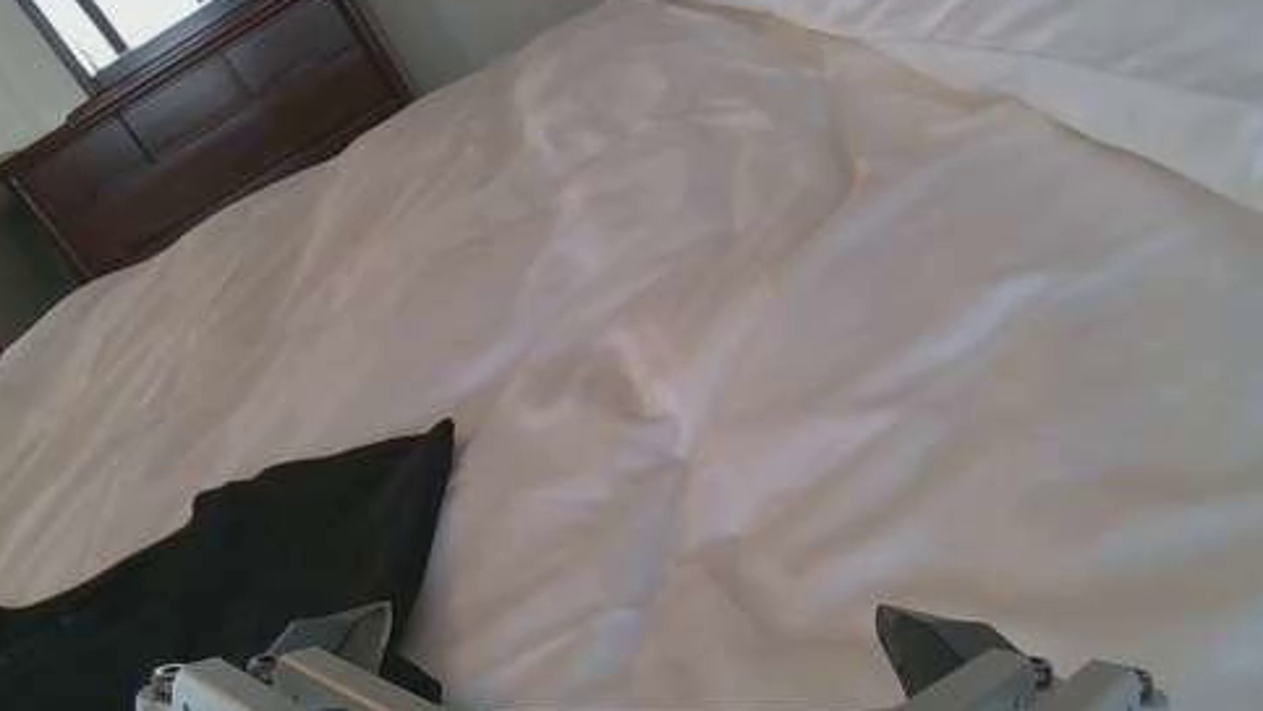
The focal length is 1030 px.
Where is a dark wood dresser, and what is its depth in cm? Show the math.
Pixel: (288, 79)
Edge pixels: (45, 229), (370, 28)
Span in the image = √((370 − 45)² + (229 − 28)²) = 382 px
True span ≈ 115.3 cm
Depth = focal length × true span ÷ span in the image = 1030 × 115.3 ÷ 382 = 310.9 cm
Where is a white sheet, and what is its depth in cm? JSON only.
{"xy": [798, 330], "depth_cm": 45.8}
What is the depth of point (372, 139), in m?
1.55
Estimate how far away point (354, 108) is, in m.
3.05
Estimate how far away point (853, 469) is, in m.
0.38
